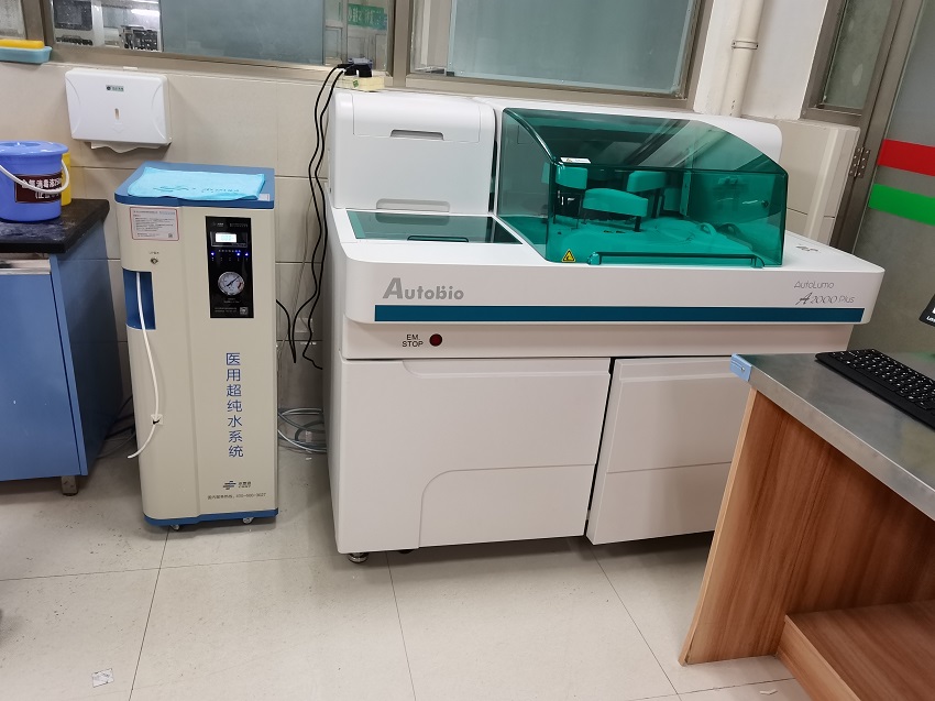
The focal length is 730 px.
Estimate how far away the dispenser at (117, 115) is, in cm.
223.1
